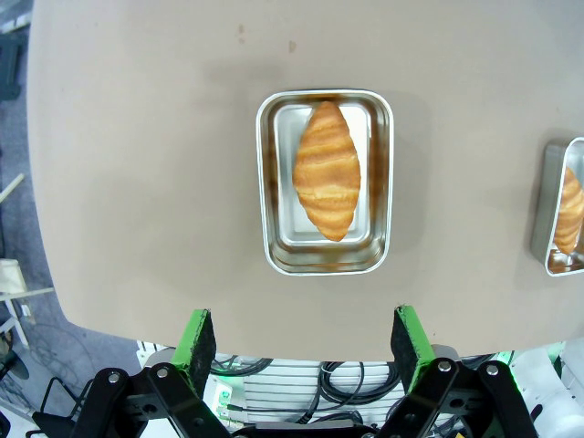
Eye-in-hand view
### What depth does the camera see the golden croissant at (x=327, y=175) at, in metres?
Looks like 0.311 m.

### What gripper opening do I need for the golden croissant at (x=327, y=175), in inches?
It measures about 2.5 in.

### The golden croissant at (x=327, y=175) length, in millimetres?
I'd say 123 mm.

